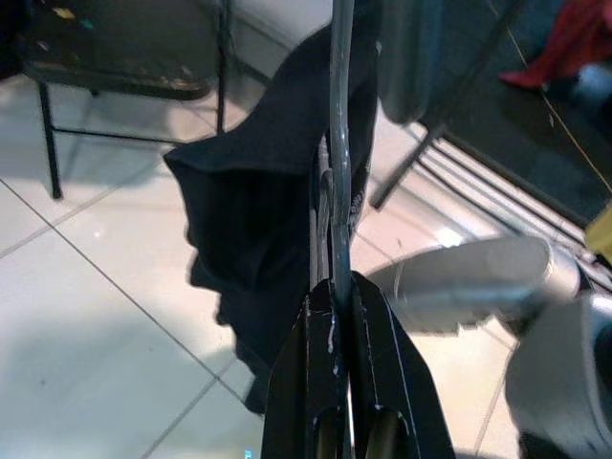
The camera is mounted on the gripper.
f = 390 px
Input: Find the real distance, not the image one, between the spot at (510, 387) and the spot at (512, 245).
Output: ~13 centimeters
Input: What is the distance between the camera and the spot at (343, 379)?
Output: ~7 centimeters
Input: Which is further into the scene, the spot at (340, 340) or the spot at (478, 285)?
Output: The spot at (478, 285)
